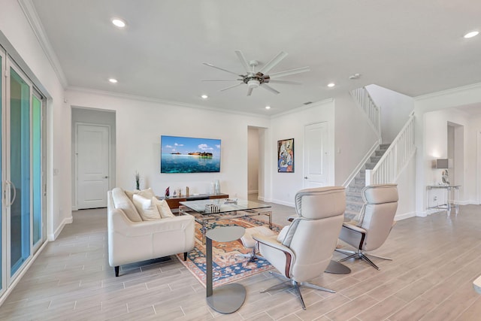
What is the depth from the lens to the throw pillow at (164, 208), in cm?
293.9
